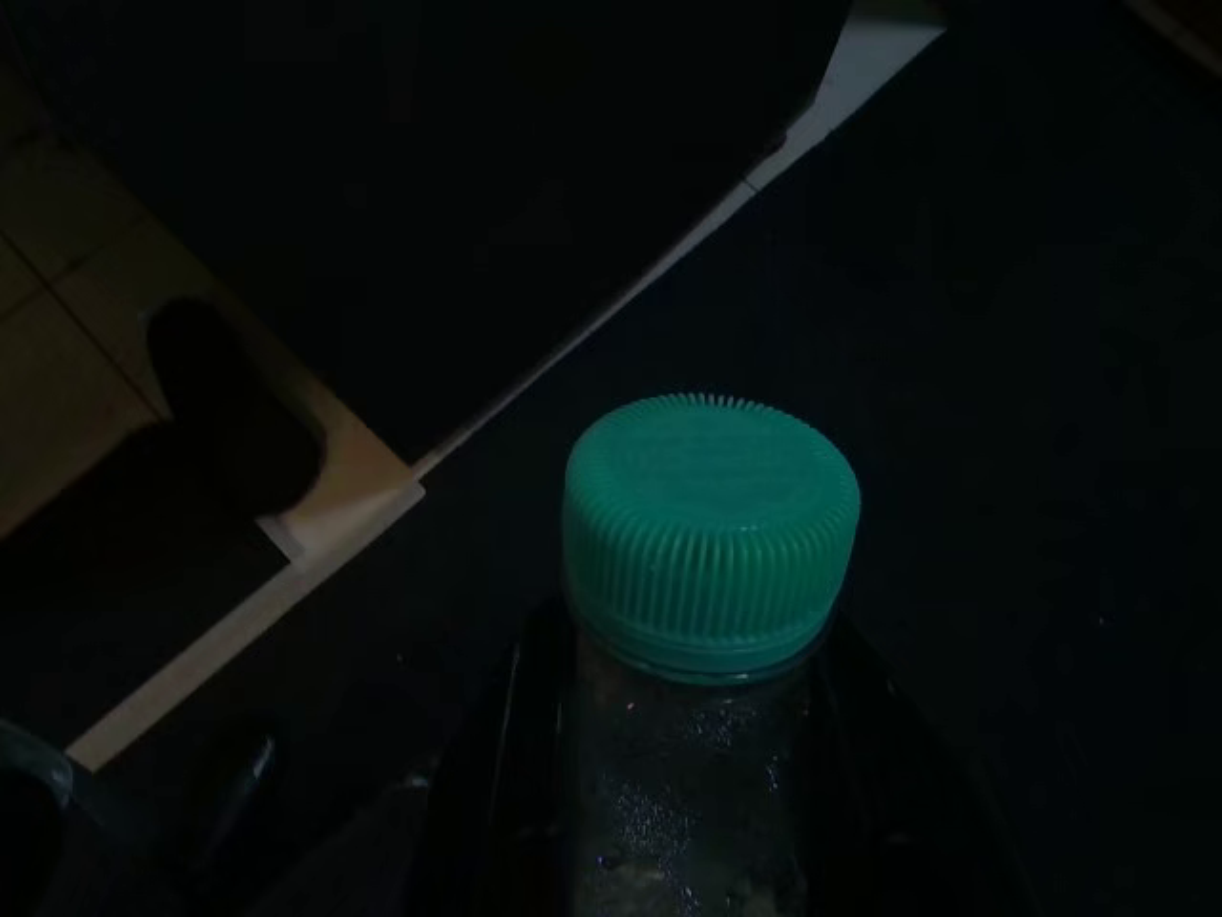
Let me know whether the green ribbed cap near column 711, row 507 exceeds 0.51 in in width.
Yes
